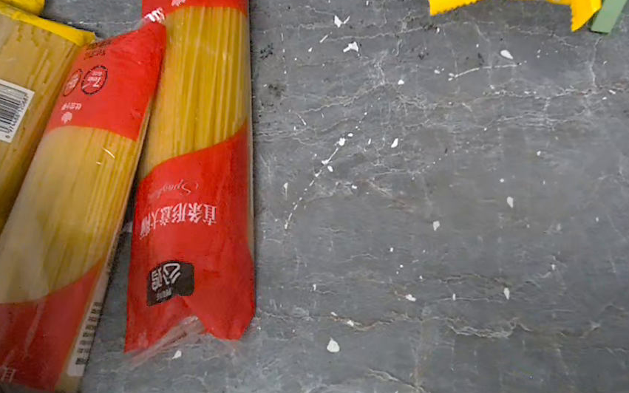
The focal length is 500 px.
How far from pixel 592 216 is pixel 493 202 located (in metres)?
0.062

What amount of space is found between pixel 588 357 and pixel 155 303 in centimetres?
25.3

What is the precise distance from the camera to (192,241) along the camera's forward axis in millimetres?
299

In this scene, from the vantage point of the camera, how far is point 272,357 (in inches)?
11.95

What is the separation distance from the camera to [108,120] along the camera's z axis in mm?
340

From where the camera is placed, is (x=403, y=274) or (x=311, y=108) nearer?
(x=403, y=274)

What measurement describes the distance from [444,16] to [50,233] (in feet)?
0.971

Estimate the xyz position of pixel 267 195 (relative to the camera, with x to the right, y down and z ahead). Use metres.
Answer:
(-0.030, 0.001, 0.342)

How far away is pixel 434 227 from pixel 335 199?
68mm

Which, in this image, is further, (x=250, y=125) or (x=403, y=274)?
(x=250, y=125)

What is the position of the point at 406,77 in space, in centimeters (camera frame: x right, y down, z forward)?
(6.7, -7.8, 35.5)

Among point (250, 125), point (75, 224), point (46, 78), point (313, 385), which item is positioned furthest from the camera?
point (46, 78)

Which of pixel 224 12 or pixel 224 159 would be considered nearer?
pixel 224 159

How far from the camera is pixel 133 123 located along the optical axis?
342mm

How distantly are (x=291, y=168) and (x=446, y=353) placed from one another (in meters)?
0.153

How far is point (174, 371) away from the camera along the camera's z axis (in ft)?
1.023

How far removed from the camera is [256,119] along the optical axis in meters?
0.364

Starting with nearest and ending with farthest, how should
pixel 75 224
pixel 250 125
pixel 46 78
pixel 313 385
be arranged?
1. pixel 313 385
2. pixel 75 224
3. pixel 250 125
4. pixel 46 78

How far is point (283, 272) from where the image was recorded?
321 millimetres

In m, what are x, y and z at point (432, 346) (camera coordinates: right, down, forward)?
(0.072, 0.085, 0.288)

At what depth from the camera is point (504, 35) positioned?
35.4 centimetres

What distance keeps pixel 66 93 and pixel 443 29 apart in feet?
0.859

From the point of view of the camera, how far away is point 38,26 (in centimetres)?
39.3
